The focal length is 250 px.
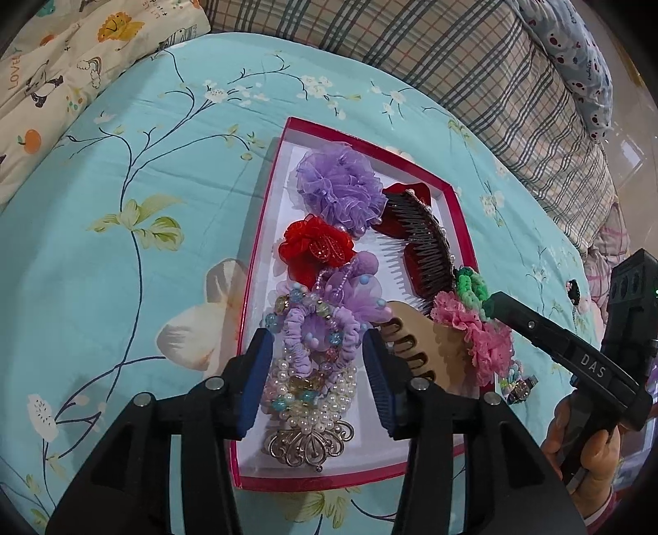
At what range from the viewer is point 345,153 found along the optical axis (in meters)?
0.203

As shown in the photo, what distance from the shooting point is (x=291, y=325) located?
137 millimetres

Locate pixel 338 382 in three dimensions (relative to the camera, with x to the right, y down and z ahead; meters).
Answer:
(0.013, 0.068, 0.142)

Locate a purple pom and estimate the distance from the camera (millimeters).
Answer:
(337, 185), 192 millimeters

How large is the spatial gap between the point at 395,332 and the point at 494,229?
1.029ft

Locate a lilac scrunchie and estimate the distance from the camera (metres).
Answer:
(312,362), 0.137 metres

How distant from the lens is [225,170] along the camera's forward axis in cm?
19.0

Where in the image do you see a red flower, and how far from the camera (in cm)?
[314, 246], 15.9 cm

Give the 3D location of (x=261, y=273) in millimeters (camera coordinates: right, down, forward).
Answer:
(-37, 2, 166)

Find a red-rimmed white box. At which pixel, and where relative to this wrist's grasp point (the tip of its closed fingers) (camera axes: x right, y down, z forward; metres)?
[329, 480], offset (0.007, 0.086, -0.022)

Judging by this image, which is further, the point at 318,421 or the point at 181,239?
the point at 181,239

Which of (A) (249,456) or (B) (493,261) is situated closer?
(A) (249,456)

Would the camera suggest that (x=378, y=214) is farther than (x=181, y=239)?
Yes

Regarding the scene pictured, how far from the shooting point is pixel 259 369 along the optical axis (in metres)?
0.095

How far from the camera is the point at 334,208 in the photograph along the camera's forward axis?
0.627 ft

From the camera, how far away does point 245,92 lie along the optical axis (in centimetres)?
22.7

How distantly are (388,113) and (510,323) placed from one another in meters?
0.305

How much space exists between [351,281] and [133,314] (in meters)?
0.135

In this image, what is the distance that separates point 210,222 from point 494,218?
41.4cm

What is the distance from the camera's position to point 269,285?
6.50 inches

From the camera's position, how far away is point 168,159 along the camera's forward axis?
17.3cm
